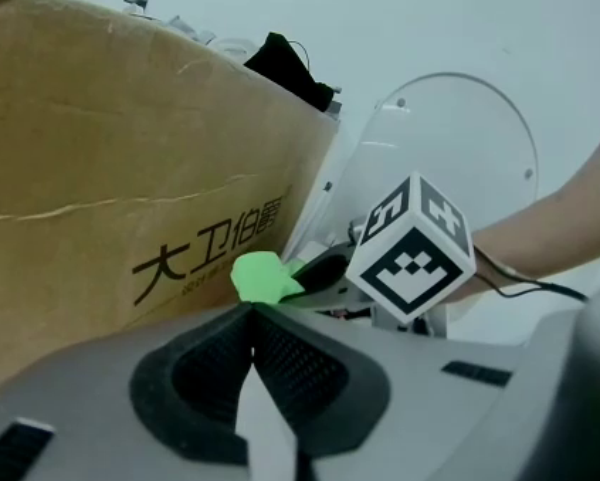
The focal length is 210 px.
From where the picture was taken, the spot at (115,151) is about 0.09 meters away.
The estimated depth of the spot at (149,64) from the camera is 0.08 meters.
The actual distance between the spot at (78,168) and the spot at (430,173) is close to 0.47 meters.
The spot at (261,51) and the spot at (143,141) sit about 0.22 meters from each other.
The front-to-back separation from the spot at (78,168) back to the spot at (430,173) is 0.28 meters.
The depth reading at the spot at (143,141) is 0.11 meters.
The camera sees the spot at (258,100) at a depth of 0.19 meters.
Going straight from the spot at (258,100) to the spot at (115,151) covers 0.16 meters.
